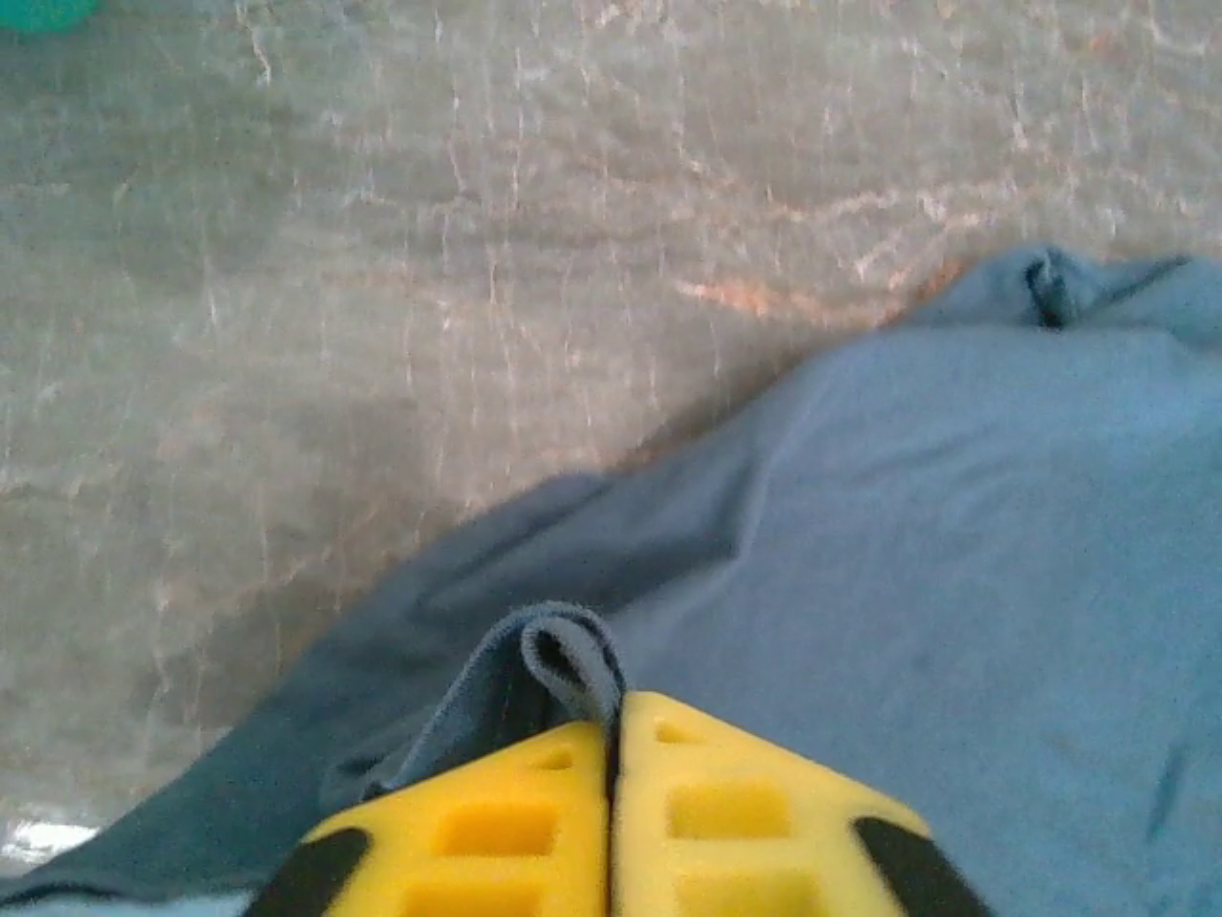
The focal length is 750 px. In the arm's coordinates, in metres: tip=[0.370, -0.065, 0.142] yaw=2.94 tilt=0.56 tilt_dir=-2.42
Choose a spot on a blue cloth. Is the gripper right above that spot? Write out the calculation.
Blue cloth: at (936, 572)
Going straight down, the gripper lands at: (462, 580)
Gap right in the image ≈ 0.163 m
Gap up in the image ≈ -0.009 m
Image right, in the arm's axes = (cos(yaw), sin(yaw)) = (cos(2.94), sin(2.94)) = (-0.980, 0.200)
Image up, in the arm's axes = (-sin(yaw), cos(yaw)) = (-0.200, -0.980)
Move = gap right × image right + gap up × image up = 0.163 × (-0.980, 0.200) + (-0.009) × (-0.200, -0.980) = (-0.158, 0.041) m
Goal = tip + move = (0.370, -0.065) + (-0.158, 0.041) = (0.212, -0.024) m
Distance to move = √((-0.158)² + 0.041²) = 0.163 m
Lined up (within 0.02 m)? 0.163 ≥ 0.02, so no
